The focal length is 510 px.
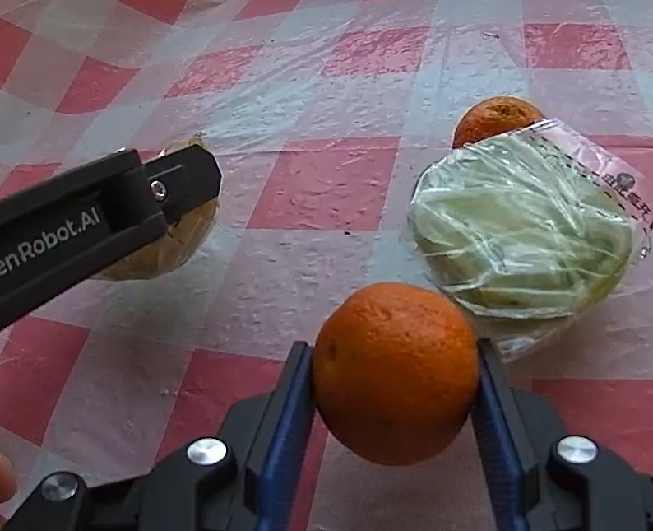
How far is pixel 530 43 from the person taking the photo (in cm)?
24.5

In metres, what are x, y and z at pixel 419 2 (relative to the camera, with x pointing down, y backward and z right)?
(-0.180, -0.310, 0.060)

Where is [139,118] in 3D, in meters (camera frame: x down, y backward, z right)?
(-0.093, -0.306, -0.124)

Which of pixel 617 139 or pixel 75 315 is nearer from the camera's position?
pixel 617 139

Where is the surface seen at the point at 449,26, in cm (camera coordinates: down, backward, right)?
(-14.5, -27.7, 7.2)

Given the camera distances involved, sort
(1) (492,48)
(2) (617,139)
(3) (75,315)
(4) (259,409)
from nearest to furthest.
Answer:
(4) (259,409), (2) (617,139), (3) (75,315), (1) (492,48)

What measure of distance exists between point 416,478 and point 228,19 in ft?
1.240

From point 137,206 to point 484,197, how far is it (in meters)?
0.085

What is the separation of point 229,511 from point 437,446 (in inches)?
1.90

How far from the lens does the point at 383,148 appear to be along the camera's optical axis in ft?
0.710

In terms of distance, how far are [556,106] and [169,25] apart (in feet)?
1.092

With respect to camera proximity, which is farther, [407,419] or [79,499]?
[407,419]

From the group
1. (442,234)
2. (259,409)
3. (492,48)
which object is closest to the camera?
(259,409)

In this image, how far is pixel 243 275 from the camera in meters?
0.193

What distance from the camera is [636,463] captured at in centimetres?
11.0

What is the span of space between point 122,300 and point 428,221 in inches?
5.51

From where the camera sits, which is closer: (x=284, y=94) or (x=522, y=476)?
(x=522, y=476)

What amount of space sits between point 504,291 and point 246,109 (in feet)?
0.661

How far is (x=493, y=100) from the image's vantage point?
0.554 ft

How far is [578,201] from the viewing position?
0.124 m

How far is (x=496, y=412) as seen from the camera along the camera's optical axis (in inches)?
3.35

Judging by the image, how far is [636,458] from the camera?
4.35 inches

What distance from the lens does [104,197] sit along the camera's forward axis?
0.306ft
